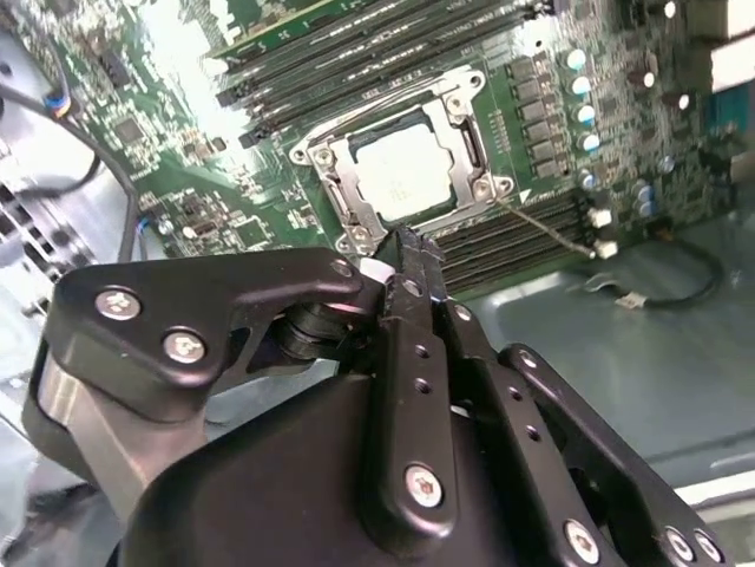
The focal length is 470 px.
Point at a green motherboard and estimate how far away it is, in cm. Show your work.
Location: (244, 111)
Edges: (105, 145), (703, 145)
Size in pixels = 703 − 105 = 598 px
Actual size ≈ 30.7 cm
Distance = focal length × actual size / size in pixels = 470 × 30.7 / 598 = 24.1 cm
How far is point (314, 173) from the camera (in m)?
0.246
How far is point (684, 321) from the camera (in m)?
0.214
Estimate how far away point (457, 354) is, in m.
0.107
